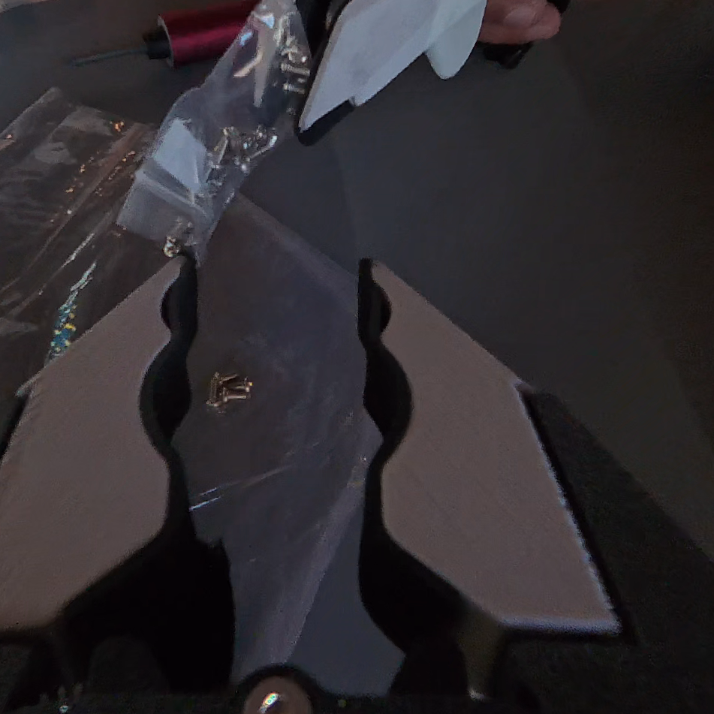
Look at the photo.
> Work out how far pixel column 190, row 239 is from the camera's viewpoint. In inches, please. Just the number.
5.6
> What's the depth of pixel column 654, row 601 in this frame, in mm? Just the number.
71
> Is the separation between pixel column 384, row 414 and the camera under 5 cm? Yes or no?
no
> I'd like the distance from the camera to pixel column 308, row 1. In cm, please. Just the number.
14.0
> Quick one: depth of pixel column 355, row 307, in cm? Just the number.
20.1
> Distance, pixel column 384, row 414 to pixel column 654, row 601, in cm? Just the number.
5.1
